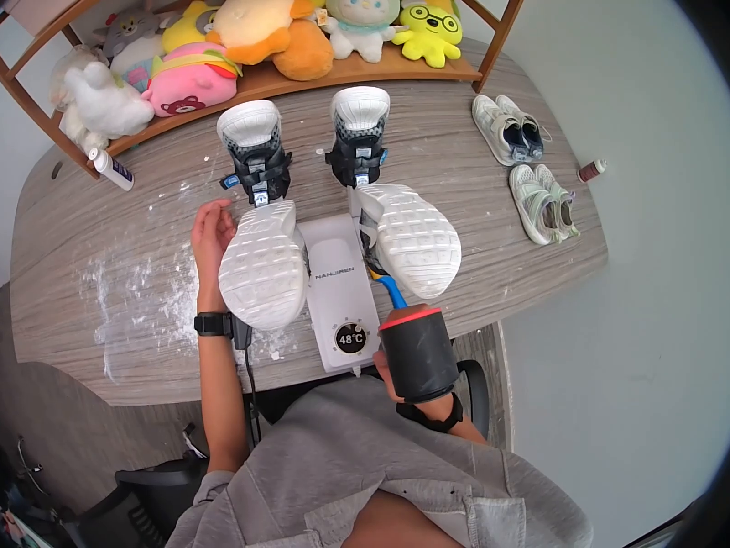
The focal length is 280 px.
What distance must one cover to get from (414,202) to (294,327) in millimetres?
275

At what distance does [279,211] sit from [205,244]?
159 mm

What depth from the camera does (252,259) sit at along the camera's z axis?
225 mm

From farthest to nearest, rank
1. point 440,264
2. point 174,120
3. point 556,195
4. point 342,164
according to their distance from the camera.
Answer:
1. point 556,195
2. point 174,120
3. point 342,164
4. point 440,264

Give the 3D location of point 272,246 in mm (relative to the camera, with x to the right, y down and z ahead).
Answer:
(-81, -24, 236)

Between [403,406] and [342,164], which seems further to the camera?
[403,406]

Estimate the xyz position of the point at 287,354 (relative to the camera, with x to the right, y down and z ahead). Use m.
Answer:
(-0.124, 0.131, 0.431)

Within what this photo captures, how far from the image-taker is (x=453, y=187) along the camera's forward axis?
521 mm

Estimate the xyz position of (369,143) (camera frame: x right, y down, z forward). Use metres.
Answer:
(0.008, -0.157, 0.313)

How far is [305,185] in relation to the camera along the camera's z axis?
1.564 feet

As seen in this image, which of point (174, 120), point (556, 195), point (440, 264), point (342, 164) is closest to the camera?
point (440, 264)

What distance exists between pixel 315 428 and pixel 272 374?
11.7 cm

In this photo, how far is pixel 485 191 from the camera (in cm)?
53.5

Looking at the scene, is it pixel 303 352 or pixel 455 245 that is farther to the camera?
pixel 303 352

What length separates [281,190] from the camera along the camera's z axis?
331mm

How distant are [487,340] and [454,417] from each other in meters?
1.15

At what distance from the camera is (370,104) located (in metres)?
0.26

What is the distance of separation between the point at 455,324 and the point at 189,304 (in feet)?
1.55

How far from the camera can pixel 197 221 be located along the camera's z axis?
37.7cm

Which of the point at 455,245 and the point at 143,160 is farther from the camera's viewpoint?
the point at 143,160

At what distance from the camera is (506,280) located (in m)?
0.51

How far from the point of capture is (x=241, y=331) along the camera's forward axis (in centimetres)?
38.9

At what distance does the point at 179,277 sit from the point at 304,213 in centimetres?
25.5
